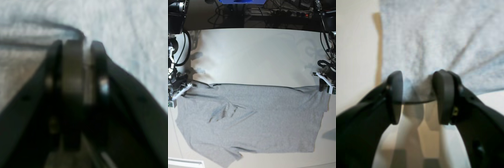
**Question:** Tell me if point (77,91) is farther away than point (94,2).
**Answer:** no

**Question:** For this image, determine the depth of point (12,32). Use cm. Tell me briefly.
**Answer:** 12.4 centimeters, roughly.

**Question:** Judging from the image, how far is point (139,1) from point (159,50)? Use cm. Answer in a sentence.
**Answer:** The distance is about 2.6 centimeters.

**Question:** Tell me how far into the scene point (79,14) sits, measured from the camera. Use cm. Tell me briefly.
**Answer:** Around 12.6 centimeters.

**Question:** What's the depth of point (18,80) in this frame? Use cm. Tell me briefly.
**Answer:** 12.0 centimeters, roughly.

